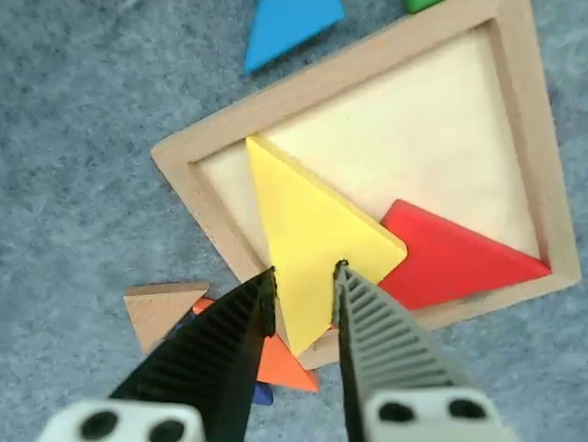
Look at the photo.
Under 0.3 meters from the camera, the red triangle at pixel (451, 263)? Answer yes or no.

yes

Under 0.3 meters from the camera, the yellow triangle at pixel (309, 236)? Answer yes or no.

yes

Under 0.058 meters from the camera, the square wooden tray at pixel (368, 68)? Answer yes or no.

no

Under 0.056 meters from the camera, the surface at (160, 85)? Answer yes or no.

no

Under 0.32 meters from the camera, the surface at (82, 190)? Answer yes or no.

yes

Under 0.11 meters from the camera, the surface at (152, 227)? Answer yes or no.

no

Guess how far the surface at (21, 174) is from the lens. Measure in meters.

0.151 meters

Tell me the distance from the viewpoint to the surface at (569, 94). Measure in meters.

0.137 meters

